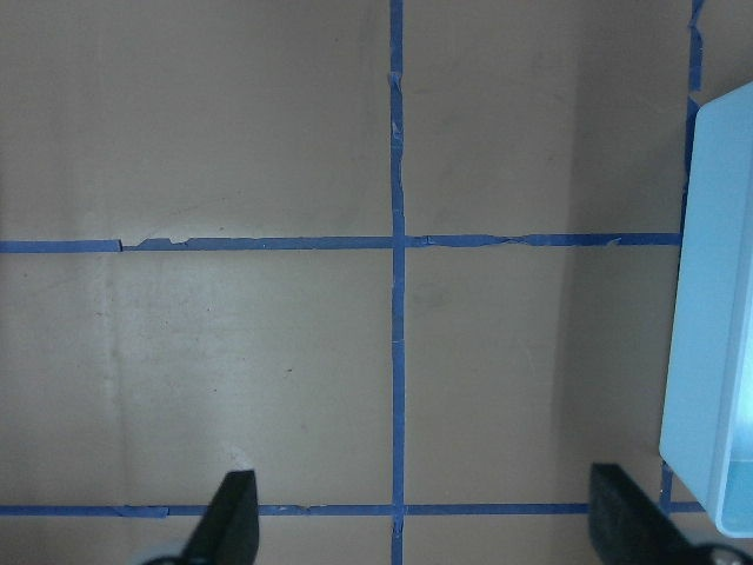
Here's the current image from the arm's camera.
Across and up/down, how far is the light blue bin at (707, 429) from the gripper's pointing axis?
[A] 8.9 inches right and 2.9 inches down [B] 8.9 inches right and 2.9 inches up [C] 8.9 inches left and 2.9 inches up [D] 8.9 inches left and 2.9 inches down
A

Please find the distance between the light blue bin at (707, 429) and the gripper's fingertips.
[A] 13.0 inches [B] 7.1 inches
A

